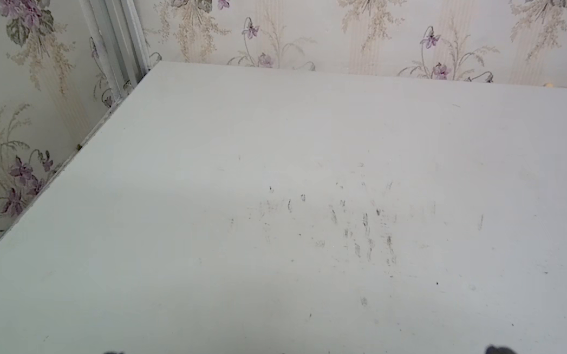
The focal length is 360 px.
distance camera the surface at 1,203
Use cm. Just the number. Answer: 36.8
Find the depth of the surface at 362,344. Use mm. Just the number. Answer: 224
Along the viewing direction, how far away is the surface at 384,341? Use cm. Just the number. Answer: 22.4
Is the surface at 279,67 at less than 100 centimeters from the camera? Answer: Yes
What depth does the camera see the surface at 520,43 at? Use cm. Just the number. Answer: 43.7
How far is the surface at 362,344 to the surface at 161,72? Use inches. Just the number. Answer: 15.9
